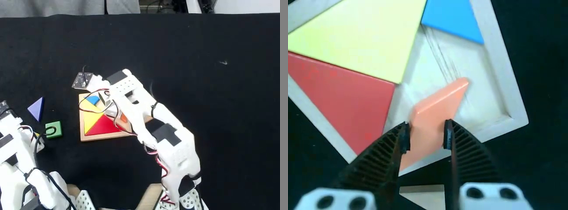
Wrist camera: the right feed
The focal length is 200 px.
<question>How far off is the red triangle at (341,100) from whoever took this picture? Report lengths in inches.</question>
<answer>Approx. 4.5 in</answer>
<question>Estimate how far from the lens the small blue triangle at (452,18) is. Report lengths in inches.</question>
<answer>Approx. 3.8 in</answer>
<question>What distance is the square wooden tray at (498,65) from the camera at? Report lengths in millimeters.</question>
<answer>Approx. 106 mm</answer>
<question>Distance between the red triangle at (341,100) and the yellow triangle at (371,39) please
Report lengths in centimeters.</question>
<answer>Approx. 4.0 cm</answer>
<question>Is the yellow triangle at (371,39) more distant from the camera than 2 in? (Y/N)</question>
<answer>Y</answer>
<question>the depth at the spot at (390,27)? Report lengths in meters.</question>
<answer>Approx. 0.098 m</answer>
